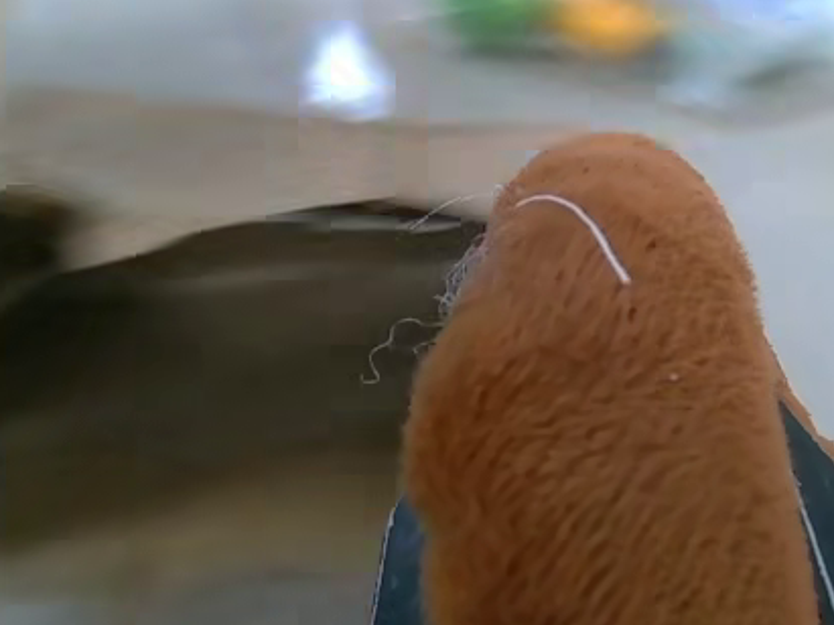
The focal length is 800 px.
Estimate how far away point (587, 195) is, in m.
0.071
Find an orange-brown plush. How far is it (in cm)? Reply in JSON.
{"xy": [617, 581], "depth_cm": 5.4}
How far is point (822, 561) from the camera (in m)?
0.061
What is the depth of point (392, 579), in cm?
6.2
